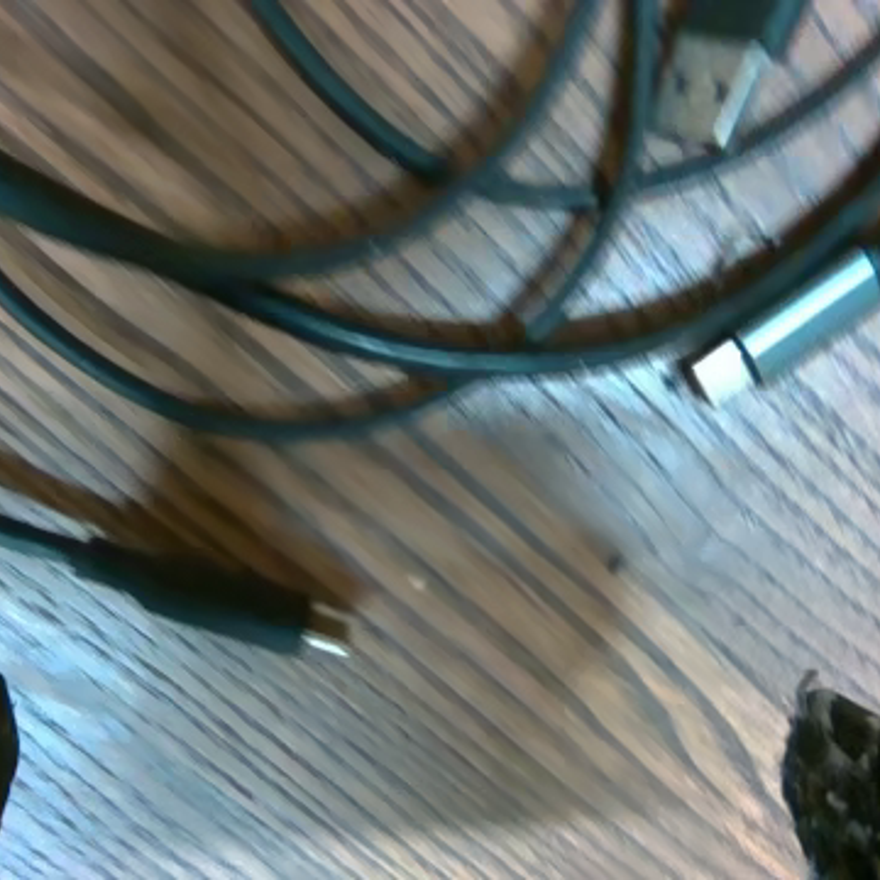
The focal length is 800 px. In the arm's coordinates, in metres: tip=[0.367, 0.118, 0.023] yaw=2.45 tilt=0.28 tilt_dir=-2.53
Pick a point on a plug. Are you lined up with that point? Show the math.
Plug: at (710, 108)
Going straight down, the gripper lands at: (389, 619)
Error right in the image ≈ 0.043 m
Error up in the image ≈ 0.077 m
Image right, in the arm's axes = (cos(yaw), sin(yaw)) = (cos(2.45), sin(2.45)) = (-0.770, 0.638)
Image up, in the arm's axes = (-sin(yaw), cos(yaw)) = (-0.638, -0.770)
Move = error right × image right + error up × image up = 0.043 × (-0.770, 0.638) + 0.077 × (-0.638, -0.770) = (-0.082, -0.032) m
New position = tip + move = (0.367, 0.118) + (-0.082, -0.032) = (0.285, 0.086) m
Length of the move = √((-0.082)² + (-0.032)²) = 0.088 m
Lined up (within 0.02 m)? 0.088 ≥ 0.02, so no
